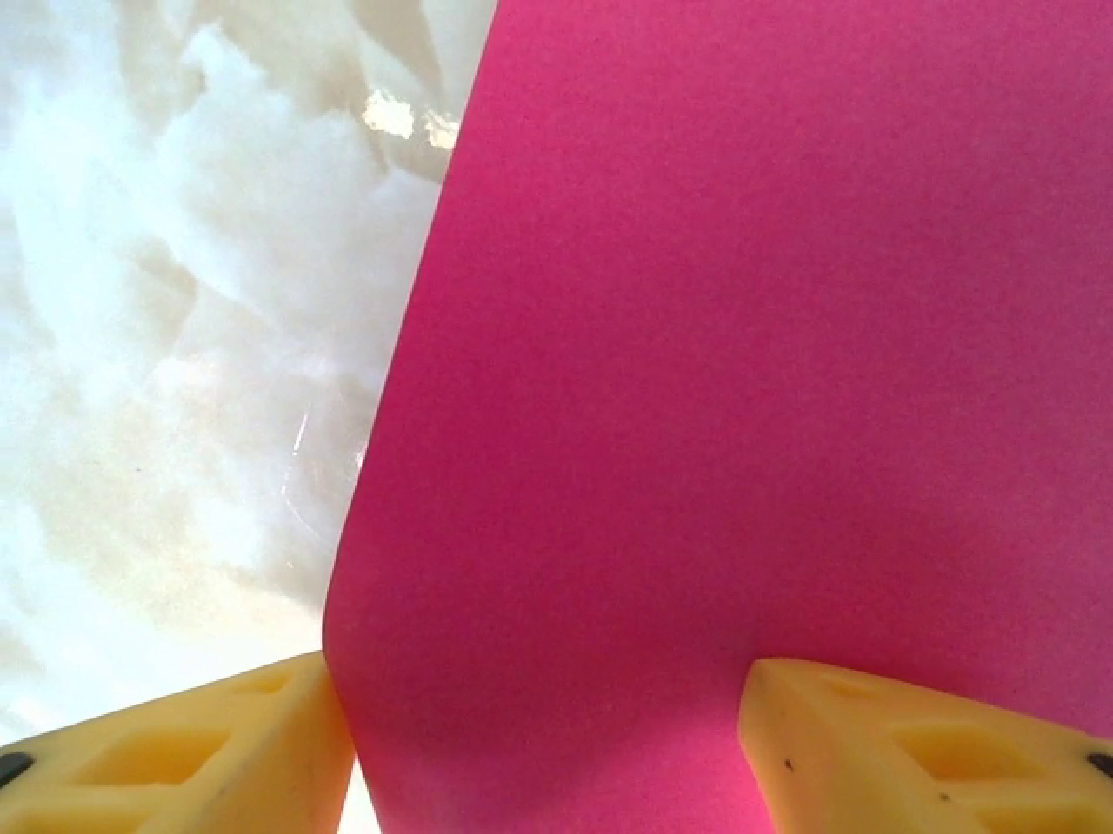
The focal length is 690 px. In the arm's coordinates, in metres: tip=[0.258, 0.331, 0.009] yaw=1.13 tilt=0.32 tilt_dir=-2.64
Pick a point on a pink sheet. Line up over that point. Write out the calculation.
Pink sheet: at (752, 386)
Where the gripper would land: (561, 682)
Gap right in the image ≈ 0.022 m
Gap up in the image ≈ 0.042 m
Image right, in the arm's axes = (cos(yaw), sin(yaw)) = (cos(1.13), sin(1.13)) = (0.427, 0.904)
Image up, in the arm's axes = (-sin(yaw), cos(yaw)) = (-0.904, 0.427)
Move = gap right * image right + gap up * image up = 0.022 * (0.427, 0.904) + 0.042 * (-0.904, 0.427) = (-0.029, 0.038) m
New position = tip + move = (0.258, 0.331) + (-0.029, 0.038) = (0.229, 0.369) m
Distance to move = sqrt((-0.029)^2 + 0.038^2) = 0.048 m
Already lined up (within 0.02 m)? 0.048 >= 0.02, so no
